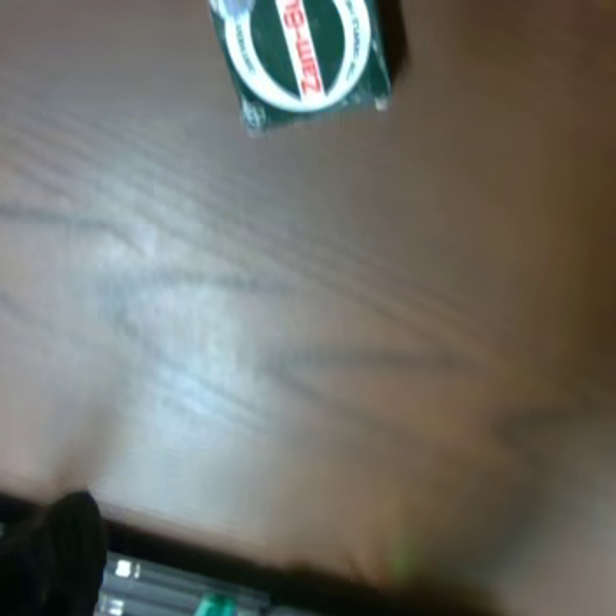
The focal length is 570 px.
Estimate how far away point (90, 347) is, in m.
0.303
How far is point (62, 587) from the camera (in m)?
0.083
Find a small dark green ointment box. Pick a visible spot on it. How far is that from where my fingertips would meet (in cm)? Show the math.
Where the fingertips would meet: at (371, 521), depth ~ 9.5 cm
Small dark green ointment box: at (301, 44), depth ~ 21.8 cm
Forward = object depth - fingertip depth = 21.8 - 9.5 = 12.3 cm
Right of the fingertips ~ -2.7 cm
Down from the fingertips ~ -13.8 cm
Straight-line distance = sqrt(forward**2 + right**2 + down**2) = sqrt(12.3**2 + (-2.7)**2 + (-13.8)**2) = 18.7 cm
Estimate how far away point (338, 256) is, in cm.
28.7
